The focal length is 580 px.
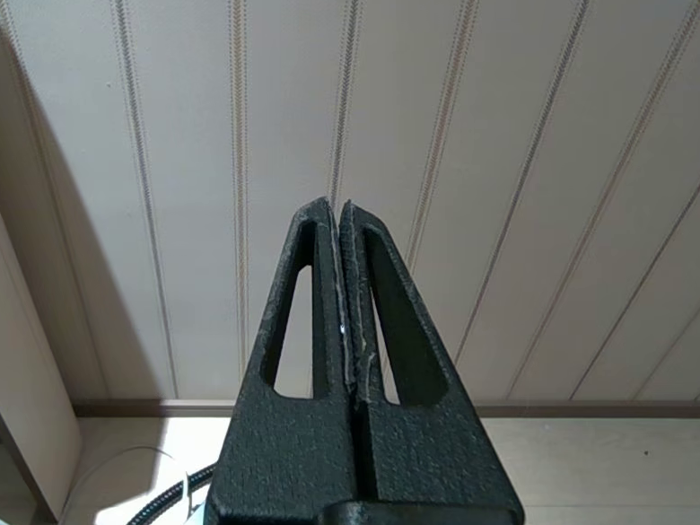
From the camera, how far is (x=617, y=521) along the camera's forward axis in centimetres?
93.9

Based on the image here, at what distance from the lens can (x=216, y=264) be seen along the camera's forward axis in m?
0.819

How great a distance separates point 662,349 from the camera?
3.173ft

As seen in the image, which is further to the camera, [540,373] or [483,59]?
[540,373]

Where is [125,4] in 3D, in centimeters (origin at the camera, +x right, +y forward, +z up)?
(-23.1, 56.7, 26.6)

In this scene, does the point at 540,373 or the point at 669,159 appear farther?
the point at 540,373

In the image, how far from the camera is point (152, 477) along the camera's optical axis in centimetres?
97.7

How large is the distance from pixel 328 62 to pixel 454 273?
36.2 cm

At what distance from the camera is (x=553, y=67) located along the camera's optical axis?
638mm

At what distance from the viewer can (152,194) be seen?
0.731 meters

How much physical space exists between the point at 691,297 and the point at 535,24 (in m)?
0.502

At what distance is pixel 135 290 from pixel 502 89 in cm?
57.6

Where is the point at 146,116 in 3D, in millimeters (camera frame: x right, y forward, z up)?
(-238, 655, 171)

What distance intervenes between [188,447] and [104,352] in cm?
22.7

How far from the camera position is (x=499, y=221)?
781 millimetres

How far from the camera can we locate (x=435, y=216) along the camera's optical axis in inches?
30.45

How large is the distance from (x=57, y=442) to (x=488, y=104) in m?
0.817

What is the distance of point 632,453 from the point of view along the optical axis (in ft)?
3.350

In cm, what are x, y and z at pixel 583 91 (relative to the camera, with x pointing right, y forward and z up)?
(25.2, 65.8, 18.7)
